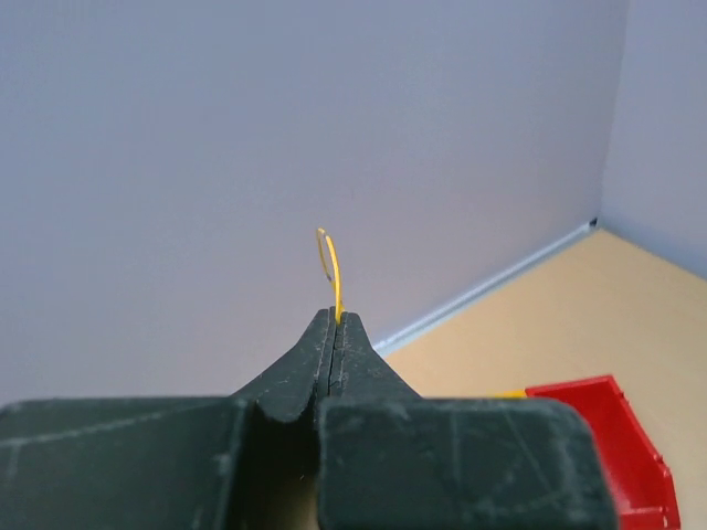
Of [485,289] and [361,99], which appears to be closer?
[361,99]

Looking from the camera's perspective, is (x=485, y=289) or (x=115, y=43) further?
(x=485, y=289)

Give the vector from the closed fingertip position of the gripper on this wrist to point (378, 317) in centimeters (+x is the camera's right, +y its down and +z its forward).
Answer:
(4.6, 6.9, 65.2)

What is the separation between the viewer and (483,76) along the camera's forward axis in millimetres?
630

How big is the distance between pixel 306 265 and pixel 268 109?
0.238 m

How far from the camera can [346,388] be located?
82 millimetres

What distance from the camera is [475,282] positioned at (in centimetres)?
88.1

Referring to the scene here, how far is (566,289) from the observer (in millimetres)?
825

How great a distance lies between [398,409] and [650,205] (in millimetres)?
979

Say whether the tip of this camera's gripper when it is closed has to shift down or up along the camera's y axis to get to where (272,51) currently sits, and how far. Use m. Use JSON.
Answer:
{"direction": "up", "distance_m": 0.264}

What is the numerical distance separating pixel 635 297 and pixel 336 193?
0.578m

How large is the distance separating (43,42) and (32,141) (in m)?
0.094

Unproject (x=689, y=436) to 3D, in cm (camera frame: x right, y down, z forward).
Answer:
(45.6, 22.7, 58.6)

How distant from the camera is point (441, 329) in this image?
2.703 ft

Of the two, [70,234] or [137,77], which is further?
[70,234]

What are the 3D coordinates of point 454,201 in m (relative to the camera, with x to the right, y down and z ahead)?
(0.167, -0.119, 0.737)

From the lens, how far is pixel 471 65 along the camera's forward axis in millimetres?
611

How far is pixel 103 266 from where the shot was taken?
0.521m

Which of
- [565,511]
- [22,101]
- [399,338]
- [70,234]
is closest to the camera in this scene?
[565,511]

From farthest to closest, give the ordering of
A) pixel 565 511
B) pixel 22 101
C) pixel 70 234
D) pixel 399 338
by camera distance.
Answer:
pixel 399 338 → pixel 70 234 → pixel 22 101 → pixel 565 511

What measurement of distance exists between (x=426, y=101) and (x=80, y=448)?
64.1 cm

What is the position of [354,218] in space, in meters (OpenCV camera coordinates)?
(-0.004, -0.081, 0.657)

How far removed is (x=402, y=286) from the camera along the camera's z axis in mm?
788

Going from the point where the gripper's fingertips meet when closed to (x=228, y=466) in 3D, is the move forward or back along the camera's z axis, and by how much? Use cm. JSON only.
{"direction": "back", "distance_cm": 11.3}

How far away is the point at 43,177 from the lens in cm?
44.5

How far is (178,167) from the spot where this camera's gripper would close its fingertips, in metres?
0.428

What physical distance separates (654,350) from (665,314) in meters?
0.087
